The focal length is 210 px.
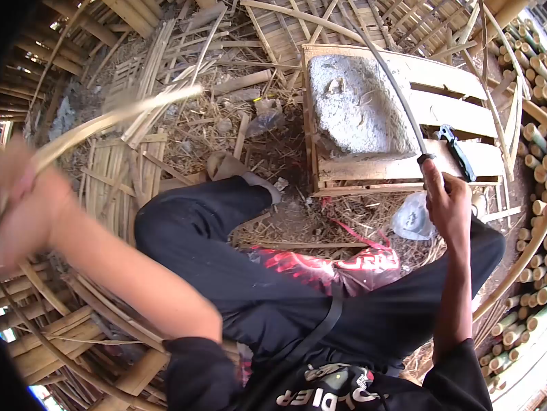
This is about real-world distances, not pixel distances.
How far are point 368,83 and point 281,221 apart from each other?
54.9cm

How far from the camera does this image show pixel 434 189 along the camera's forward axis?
0.769 ft

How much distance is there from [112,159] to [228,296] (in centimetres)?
85.2

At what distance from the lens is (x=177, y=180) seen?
72.9 centimetres

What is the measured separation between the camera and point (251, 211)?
1.758 ft

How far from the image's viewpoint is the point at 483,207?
22.51 inches

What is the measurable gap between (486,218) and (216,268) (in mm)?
1156

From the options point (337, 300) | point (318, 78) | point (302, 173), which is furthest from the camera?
point (302, 173)

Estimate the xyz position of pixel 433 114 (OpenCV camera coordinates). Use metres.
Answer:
(0.378, -0.219, 0.358)

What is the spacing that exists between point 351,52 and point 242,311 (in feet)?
1.982

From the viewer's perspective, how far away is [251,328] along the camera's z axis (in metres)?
0.318

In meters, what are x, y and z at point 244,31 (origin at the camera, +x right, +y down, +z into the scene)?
(-0.161, -0.813, 0.730)

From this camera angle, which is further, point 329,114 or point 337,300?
point 337,300

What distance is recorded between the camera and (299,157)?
72.6cm

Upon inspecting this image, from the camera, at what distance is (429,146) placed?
36.5cm

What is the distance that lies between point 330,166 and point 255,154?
1.412 feet

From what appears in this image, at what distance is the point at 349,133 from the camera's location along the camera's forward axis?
0.296 meters

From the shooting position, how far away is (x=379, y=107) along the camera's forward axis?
0.954 feet

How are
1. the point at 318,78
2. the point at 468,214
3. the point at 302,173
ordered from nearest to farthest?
the point at 468,214, the point at 318,78, the point at 302,173

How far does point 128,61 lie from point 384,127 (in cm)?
134.1

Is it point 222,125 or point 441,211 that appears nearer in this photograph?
point 441,211

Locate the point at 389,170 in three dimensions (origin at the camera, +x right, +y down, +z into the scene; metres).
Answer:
(0.234, -0.072, 0.376)

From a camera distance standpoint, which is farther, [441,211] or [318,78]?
[318,78]
